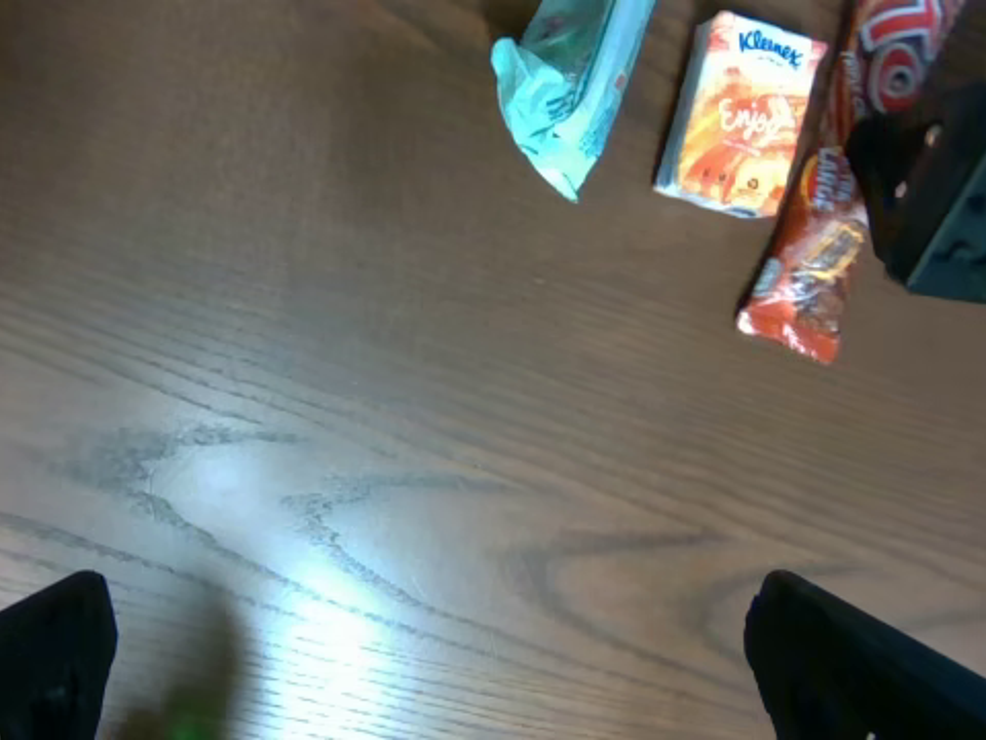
Estimate how far the packet at (567, 68) sits to the left or right of the gripper tips. (in centimeters) Answer: Something like 6 cm right.
Along the approach vector, what's the offset from the TCP to the packet at (567, 68)? (in centimeters) Answer: Roughly 22 cm.
Robot, how far up or down in your own frame do you need to shift to line up with the packet at (567, 68)? (in centimeters) Answer: Nudge it 6 cm up.
